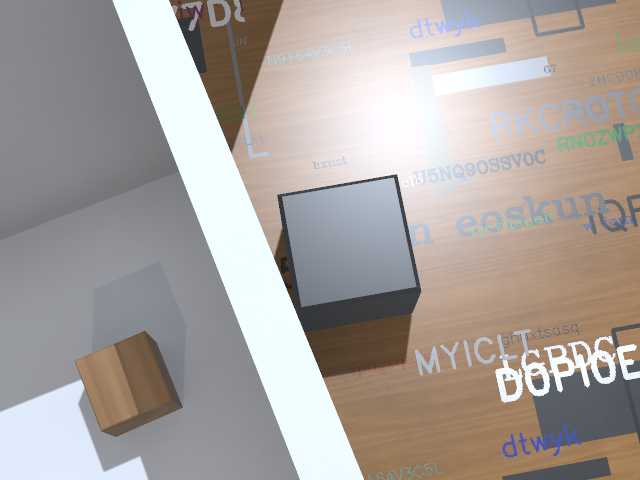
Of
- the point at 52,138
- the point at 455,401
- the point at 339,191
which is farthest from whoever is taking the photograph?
the point at 455,401

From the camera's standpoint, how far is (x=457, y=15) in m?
0.42

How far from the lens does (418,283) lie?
0.35 metres

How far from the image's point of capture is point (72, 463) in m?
0.37

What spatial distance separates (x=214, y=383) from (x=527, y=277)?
12.2 centimetres

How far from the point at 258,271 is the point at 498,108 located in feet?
0.71

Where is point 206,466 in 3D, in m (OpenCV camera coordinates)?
(-0.040, 0.080, 0.368)

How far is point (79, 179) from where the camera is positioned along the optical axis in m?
0.37

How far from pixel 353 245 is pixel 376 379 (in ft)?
0.19

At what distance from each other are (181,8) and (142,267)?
0.11m

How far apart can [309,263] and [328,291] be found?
11 mm

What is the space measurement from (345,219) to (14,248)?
0.13m

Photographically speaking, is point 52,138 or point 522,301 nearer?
point 52,138

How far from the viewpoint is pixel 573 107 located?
405mm

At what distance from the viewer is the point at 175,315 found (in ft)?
1.25

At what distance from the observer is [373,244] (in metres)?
0.35

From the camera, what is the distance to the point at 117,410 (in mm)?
348

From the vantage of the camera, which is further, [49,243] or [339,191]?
[49,243]

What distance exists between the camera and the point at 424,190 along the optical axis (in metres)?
0.40

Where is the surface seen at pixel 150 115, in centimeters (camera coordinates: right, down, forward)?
(-5.5, -4.1, 34.0)

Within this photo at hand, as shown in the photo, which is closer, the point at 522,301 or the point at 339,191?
the point at 339,191

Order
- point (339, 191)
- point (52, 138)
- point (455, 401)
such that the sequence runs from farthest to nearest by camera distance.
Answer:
1. point (455, 401)
2. point (339, 191)
3. point (52, 138)

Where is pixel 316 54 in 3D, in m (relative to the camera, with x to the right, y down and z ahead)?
(-0.001, -0.074, 0.412)
